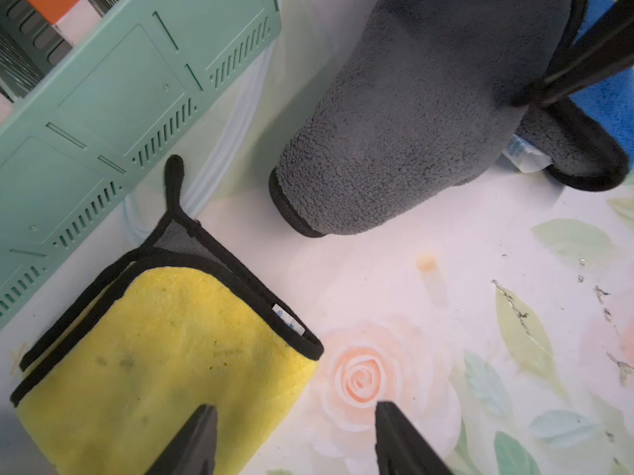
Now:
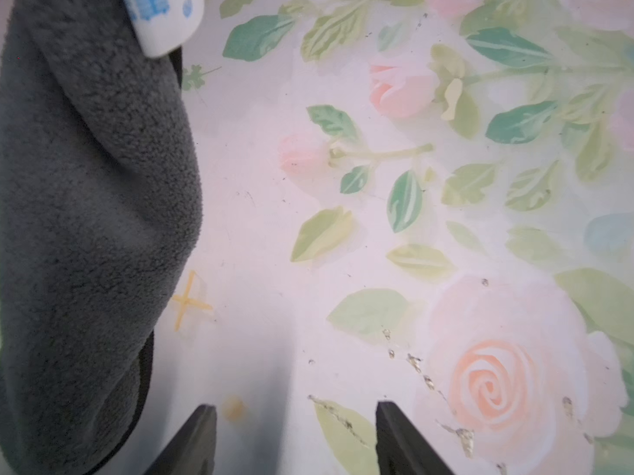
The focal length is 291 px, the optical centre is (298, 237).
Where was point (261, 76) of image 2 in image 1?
hidden
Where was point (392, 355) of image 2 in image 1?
[581, 280]
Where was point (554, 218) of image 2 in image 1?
out of view
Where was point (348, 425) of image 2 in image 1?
[521, 315]
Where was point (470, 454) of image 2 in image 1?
[624, 384]
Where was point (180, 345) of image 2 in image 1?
hidden
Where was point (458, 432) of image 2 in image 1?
[620, 364]
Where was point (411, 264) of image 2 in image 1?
[628, 216]
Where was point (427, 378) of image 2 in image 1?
[607, 311]
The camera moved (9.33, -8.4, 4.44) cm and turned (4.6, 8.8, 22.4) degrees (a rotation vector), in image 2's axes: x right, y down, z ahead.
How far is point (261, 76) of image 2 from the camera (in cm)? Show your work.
Match in image 1: hidden, so can't triangulate
Depth by eye ~ 19.7 cm
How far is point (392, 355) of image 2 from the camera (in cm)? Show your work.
Match in image 1: (581, 280)
Lens distortion: small, but non-square pixels can throw off triangulation
Depth by eye ~ 16.0 cm
